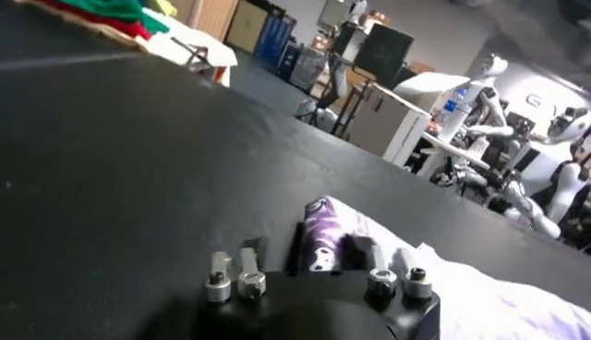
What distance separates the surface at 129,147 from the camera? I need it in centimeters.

Maybe 26.1 centimeters.

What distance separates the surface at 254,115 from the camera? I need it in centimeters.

Maybe 50.4 centimeters.

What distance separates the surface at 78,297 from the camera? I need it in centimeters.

Maybe 14.4 centimeters.

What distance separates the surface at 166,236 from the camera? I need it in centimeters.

Maybe 20.2 centimeters.

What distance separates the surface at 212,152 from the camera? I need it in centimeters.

Maybe 33.0 centimeters.

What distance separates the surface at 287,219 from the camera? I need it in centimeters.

Maybe 29.8 centimeters.

